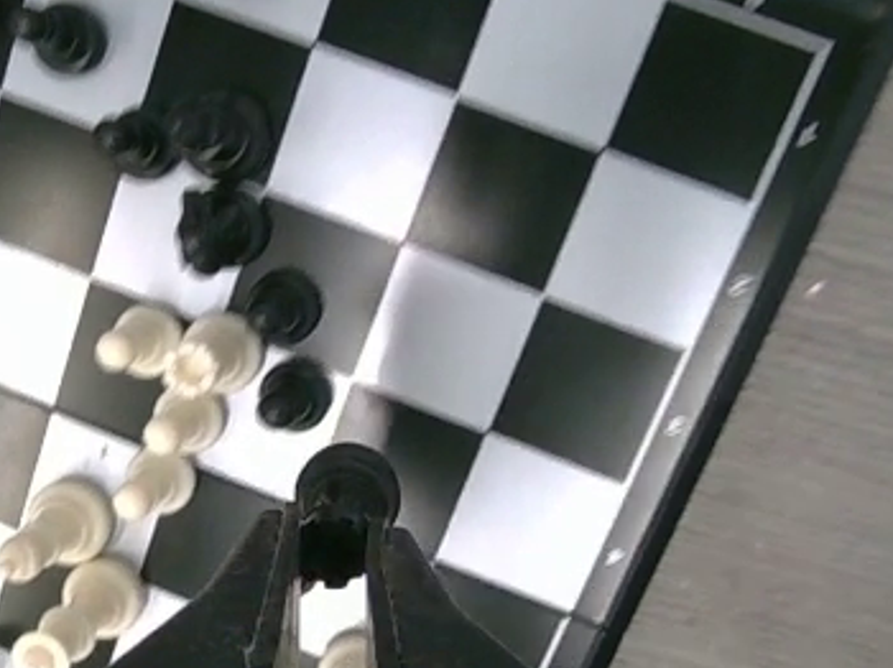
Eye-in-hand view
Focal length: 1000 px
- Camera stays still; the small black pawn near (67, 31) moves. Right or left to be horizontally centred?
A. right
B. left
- A. right
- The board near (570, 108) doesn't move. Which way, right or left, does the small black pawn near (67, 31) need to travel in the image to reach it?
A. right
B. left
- A. right
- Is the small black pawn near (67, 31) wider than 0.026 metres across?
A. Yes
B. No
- B. No
